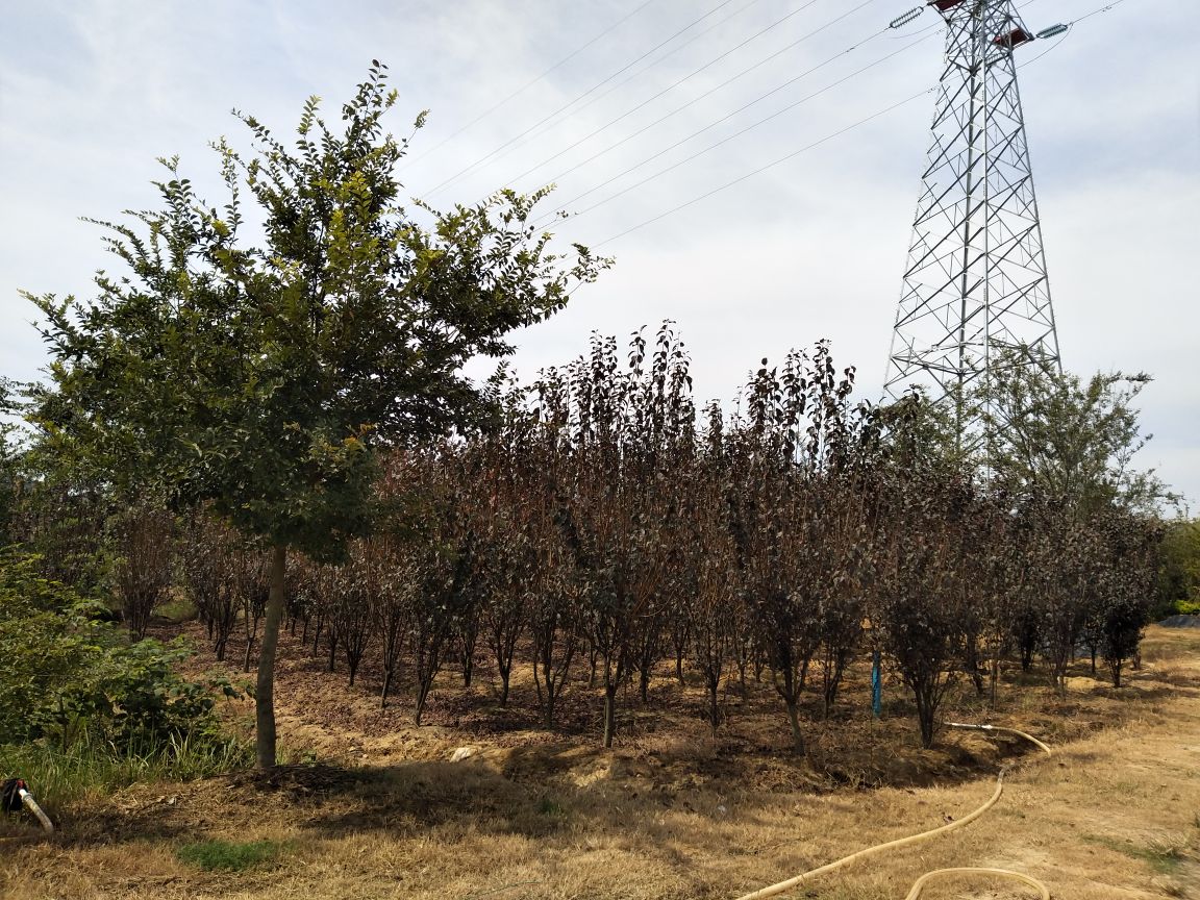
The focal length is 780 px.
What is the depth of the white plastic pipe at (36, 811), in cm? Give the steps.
Opposite edges: (19, 789), (52, 833)
Real size ≈ 37.3 cm
Apparent size = √((52 − 19)² + (833 − 789)²) = 55 px
Depth = focal length × real size / apparent size = 780 × 37.3 / 55 = 529.0 cm
